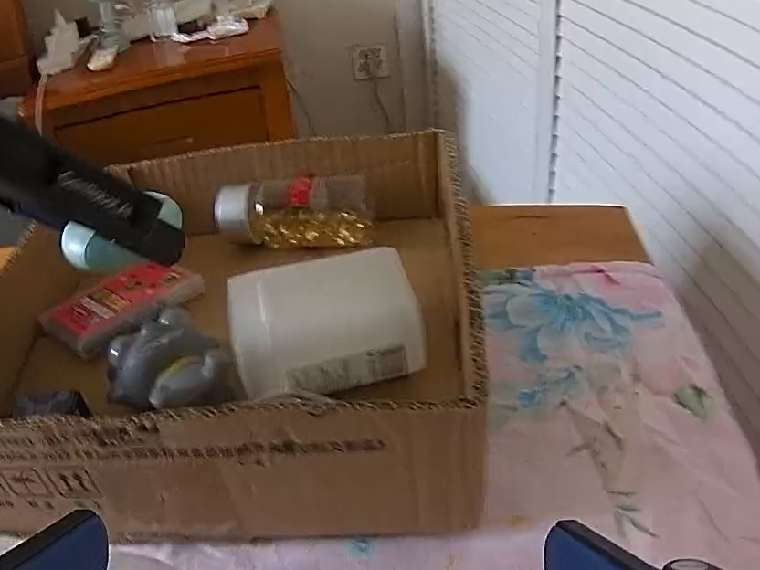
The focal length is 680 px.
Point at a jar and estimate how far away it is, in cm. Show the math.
Position in the image: (288, 213)
Edges: (215, 211), (372, 211)
Size in pixels = 372 - 215 = 157 px
Physical size ≈ 9.9 cm
Distance from the camera = focal length * physical size / size in pixels = 680 * 9.9 / 157 = 42.9 cm
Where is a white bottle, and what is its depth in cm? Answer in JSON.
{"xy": [161, 11], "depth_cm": 118.4}
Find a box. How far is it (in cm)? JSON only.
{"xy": [395, 456], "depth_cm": 24.0}
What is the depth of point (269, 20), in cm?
122.0
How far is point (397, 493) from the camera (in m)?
0.253
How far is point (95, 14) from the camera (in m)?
1.254
